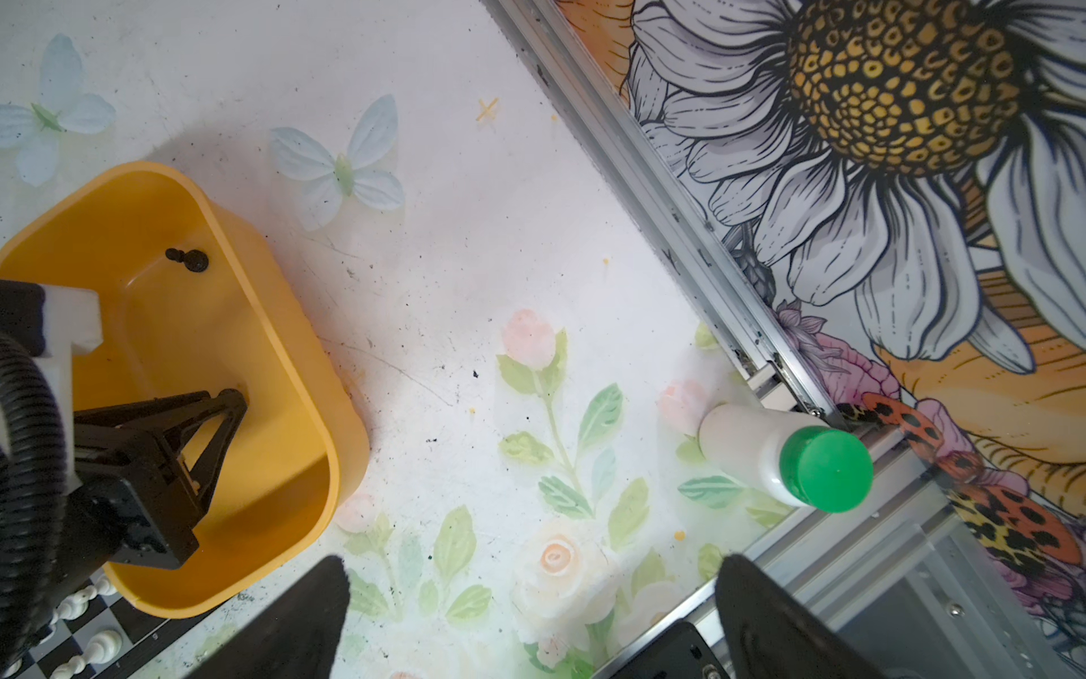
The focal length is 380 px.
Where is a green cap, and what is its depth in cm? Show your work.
Position in the image: (827, 470)
Edges: (815, 506), (837, 430)
Span in pixels = sqrt((837 - 815)**2 + (506 - 430)**2) = 79 px
Physical span ~ 3.8 cm
Depth = focal length * physical span / span in pixels = 380 * 3.8 / 79 = 18.3 cm
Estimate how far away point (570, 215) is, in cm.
30.5
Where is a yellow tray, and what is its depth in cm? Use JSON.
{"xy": [209, 331], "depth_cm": 29.6}
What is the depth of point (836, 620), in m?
0.298
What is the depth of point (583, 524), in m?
0.298
